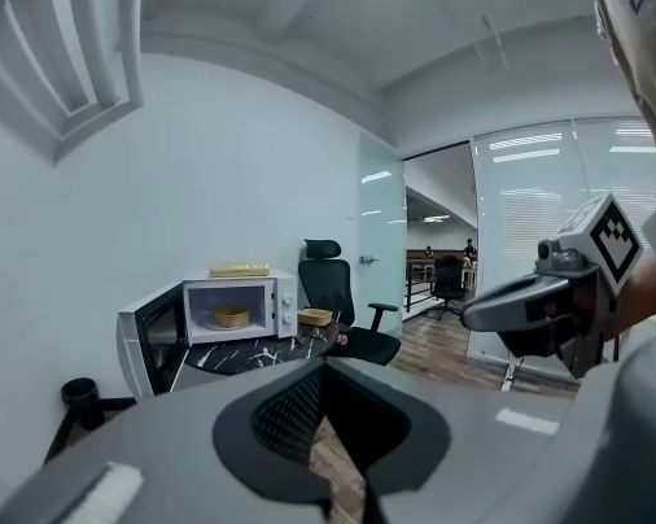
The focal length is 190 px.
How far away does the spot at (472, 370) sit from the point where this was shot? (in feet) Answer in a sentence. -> The estimated depth of the spot at (472, 370) from the camera is 4.7 feet.
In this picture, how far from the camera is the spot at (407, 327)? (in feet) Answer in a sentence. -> The spot at (407, 327) appears at a camera distance of 8.7 feet.
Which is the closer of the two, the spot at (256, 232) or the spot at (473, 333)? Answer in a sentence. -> Of the spot at (473, 333) and the spot at (256, 232), the one nearer the lens is the spot at (256, 232).
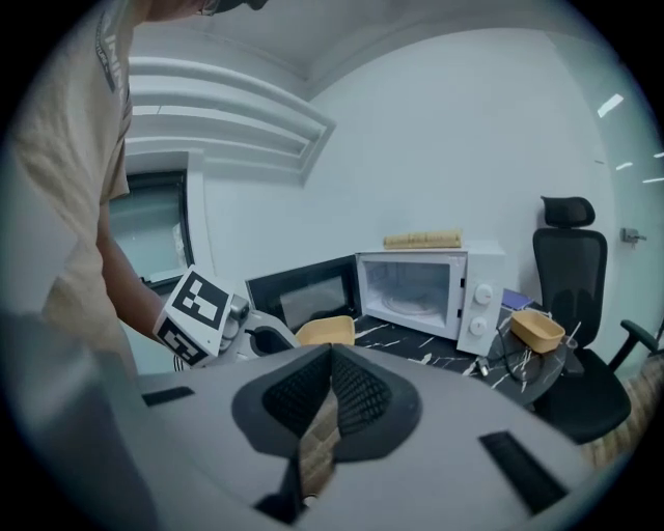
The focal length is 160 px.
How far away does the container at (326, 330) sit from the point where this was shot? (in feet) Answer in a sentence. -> The estimated depth of the container at (326, 330) from the camera is 1.2 feet.
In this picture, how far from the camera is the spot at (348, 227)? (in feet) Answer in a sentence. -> The spot at (348, 227) appears at a camera distance of 3.9 feet.
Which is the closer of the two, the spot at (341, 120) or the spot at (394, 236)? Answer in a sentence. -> Of the spot at (394, 236) and the spot at (341, 120), the one nearer the lens is the spot at (394, 236).
